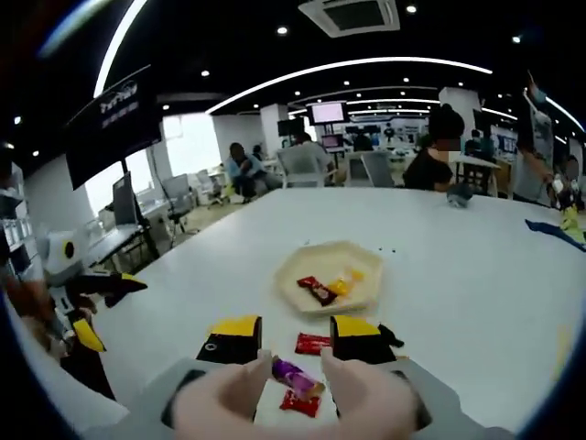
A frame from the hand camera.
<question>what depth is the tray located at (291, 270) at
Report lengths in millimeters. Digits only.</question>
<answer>406</answer>
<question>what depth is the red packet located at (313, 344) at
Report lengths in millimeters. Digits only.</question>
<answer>237</answer>
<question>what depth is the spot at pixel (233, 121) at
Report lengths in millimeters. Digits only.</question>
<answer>5354</answer>
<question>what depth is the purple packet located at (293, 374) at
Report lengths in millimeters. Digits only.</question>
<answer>189</answer>
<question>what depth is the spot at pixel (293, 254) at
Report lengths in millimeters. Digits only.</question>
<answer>427</answer>
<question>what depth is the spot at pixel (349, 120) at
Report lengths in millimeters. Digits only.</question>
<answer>2455</answer>
